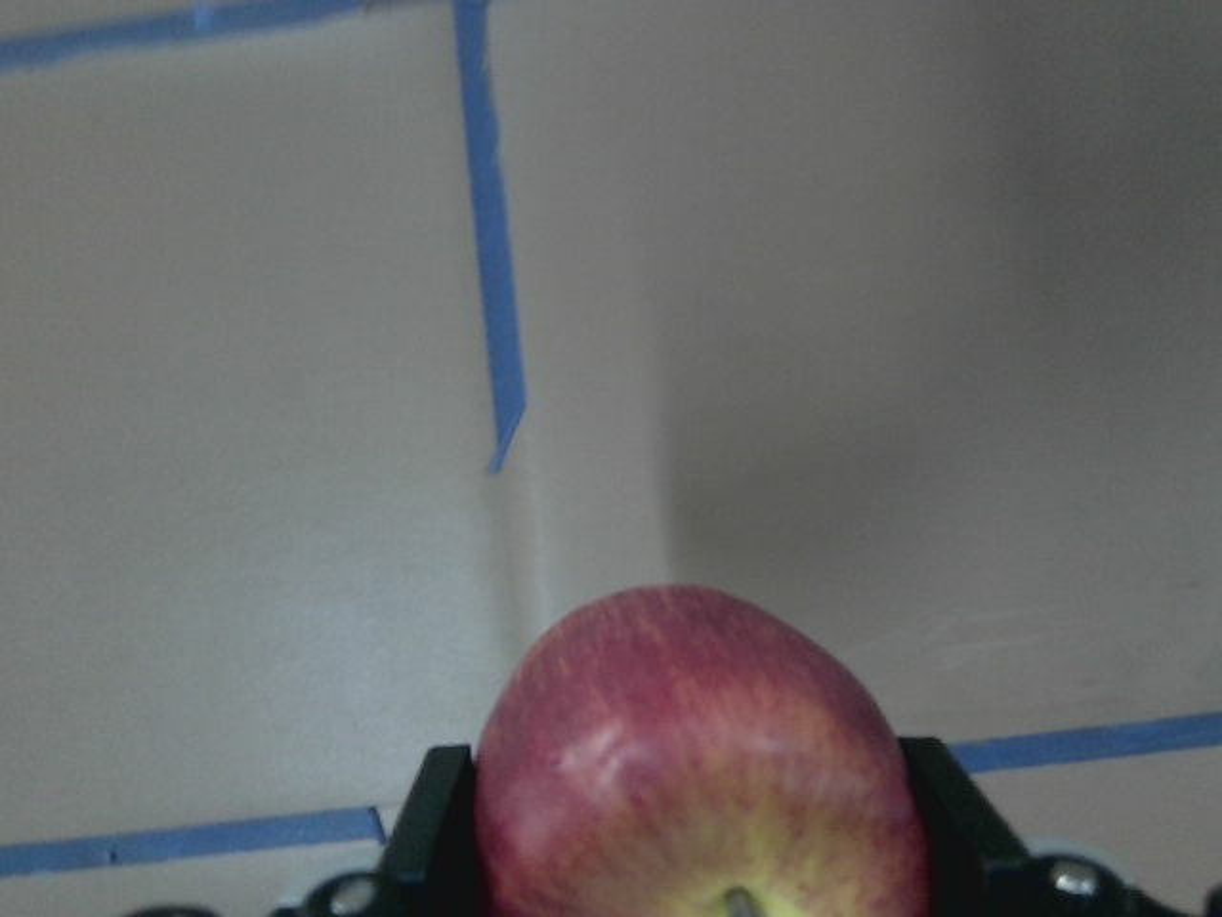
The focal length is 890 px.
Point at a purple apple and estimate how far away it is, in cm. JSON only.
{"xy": [680, 763], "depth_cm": 12.0}
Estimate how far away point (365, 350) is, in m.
0.27
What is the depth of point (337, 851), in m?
0.28
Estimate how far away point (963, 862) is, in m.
0.12
